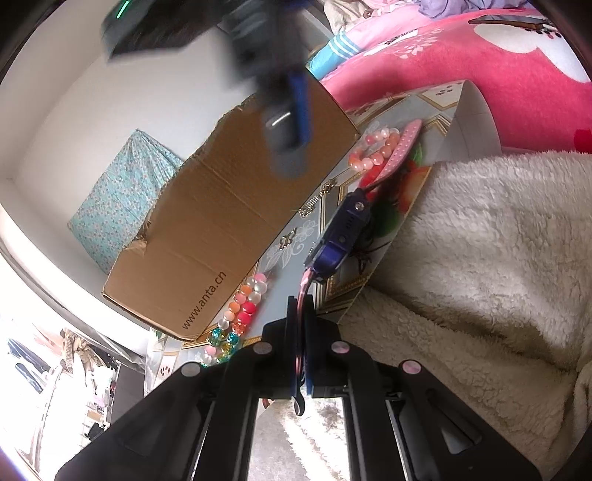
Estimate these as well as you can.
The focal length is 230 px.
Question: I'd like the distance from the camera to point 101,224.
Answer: 1.620m or so.

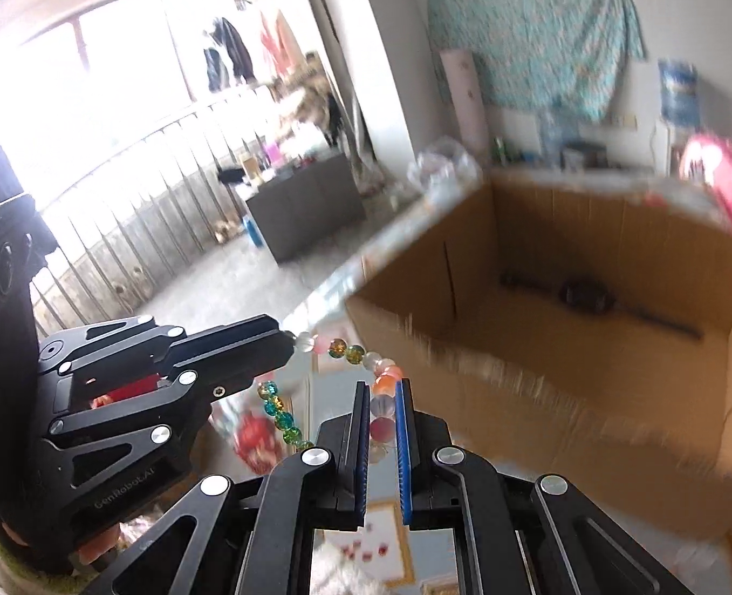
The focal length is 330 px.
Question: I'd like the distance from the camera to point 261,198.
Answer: 1.441m or so.

